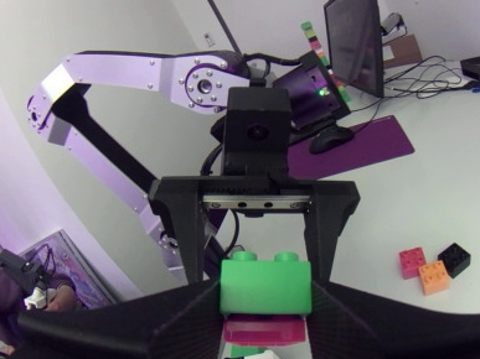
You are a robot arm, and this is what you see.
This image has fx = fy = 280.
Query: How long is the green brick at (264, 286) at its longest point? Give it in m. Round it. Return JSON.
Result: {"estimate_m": 0.03}
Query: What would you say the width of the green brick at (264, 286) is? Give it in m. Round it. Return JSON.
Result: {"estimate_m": 0.02}
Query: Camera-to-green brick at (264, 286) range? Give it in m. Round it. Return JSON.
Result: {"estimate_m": 0.10}
